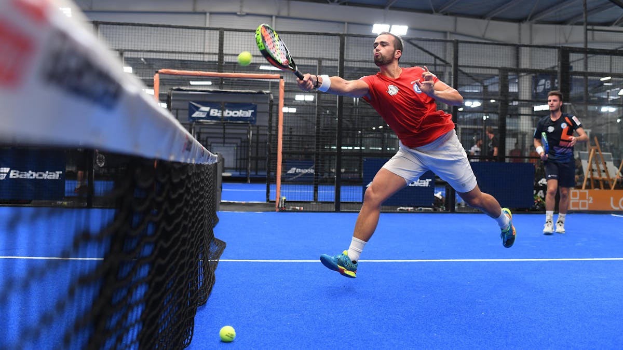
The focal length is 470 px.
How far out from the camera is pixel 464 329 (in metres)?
2.53

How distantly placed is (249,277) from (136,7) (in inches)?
754

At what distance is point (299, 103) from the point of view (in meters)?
15.9

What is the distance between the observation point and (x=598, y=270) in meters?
4.07

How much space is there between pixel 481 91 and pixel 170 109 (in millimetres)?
11762

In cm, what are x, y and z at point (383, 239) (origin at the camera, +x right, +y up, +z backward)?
(87, -77, -564)

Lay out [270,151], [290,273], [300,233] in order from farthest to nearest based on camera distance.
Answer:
[270,151] > [300,233] > [290,273]

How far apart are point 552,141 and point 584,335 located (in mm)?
4836

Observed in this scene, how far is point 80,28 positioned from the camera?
0.66m

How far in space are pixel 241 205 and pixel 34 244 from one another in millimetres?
5342

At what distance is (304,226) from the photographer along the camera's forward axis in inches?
263

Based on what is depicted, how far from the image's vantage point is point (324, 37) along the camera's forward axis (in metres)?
17.6

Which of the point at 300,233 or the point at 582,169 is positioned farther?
the point at 582,169

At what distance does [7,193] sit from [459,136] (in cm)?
956

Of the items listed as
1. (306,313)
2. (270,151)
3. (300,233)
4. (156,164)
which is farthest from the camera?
(270,151)

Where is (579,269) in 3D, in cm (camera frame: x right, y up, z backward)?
(233, -82, -410)

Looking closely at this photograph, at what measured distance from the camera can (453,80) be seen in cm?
920

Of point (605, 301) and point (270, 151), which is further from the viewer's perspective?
point (270, 151)

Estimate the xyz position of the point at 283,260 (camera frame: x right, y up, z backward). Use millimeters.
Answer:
(-254, -763, -4230)

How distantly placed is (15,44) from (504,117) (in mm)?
9942

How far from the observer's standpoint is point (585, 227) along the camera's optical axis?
23.5 feet

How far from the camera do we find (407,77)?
3.89 meters

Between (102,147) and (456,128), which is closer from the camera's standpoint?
(102,147)
